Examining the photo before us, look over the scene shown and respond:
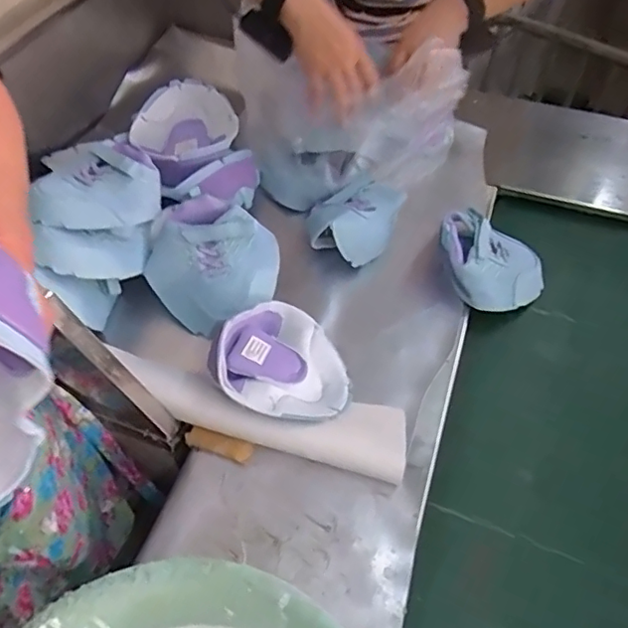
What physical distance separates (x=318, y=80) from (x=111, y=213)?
0.299 metres

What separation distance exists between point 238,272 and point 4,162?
0.343m

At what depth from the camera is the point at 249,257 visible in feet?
2.170

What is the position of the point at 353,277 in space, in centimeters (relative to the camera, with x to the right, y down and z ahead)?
(5.1, -4.8, 75.3)

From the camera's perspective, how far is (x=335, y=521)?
0.557 metres

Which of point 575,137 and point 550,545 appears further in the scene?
point 575,137

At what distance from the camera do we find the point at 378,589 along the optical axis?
1.720ft

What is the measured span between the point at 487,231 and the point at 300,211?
250mm

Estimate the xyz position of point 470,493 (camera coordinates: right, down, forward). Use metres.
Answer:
(0.163, 0.187, 0.597)

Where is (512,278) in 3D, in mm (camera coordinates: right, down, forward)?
(250, -45, 724)

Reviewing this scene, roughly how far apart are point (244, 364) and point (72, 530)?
21.6 centimetres

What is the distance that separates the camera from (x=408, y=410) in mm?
628

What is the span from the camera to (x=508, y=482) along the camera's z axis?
60.5 cm

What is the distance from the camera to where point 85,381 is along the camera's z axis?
0.602m

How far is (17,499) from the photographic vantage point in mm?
462

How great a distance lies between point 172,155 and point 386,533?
0.532 metres

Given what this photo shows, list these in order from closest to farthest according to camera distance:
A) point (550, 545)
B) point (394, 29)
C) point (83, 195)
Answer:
point (550, 545)
point (83, 195)
point (394, 29)

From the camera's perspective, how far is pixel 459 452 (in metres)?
0.619

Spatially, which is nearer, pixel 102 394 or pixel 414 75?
pixel 102 394

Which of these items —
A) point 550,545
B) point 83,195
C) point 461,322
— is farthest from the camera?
point 461,322

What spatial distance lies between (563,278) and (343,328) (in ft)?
1.068

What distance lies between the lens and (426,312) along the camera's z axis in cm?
71.9

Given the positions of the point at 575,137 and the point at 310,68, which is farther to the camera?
the point at 575,137
